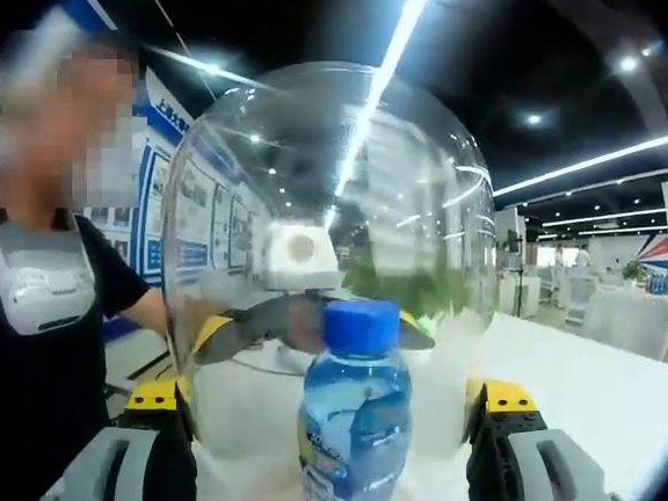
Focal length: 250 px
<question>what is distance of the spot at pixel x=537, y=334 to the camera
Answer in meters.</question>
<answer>Approximately 0.614 meters.</answer>
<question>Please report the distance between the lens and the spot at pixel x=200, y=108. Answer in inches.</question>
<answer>It's 89.3 inches away.</answer>
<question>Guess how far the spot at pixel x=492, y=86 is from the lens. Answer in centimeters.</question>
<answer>About 174.2 centimeters from the camera.</answer>
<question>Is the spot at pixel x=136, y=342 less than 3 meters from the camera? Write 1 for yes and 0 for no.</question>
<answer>1</answer>
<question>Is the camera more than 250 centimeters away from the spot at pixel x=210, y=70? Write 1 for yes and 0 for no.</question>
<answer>0</answer>
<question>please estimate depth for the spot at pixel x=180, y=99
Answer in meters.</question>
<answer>The spot at pixel x=180, y=99 sits about 1.839 meters away.</answer>
